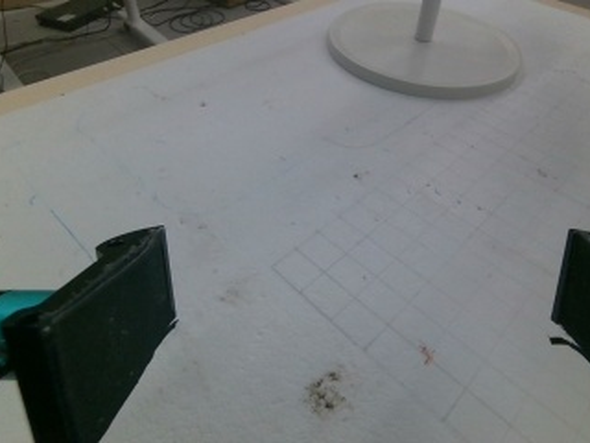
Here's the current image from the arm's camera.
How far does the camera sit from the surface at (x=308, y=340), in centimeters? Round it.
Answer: Around 21 cm.
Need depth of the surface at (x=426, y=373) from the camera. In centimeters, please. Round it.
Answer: Around 19 cm.
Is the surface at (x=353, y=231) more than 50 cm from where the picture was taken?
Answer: No.
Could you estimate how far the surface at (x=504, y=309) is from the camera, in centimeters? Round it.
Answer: Around 22 cm.
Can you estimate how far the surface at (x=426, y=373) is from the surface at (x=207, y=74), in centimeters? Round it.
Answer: Around 33 cm.
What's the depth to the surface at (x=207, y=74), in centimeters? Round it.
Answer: Around 39 cm.
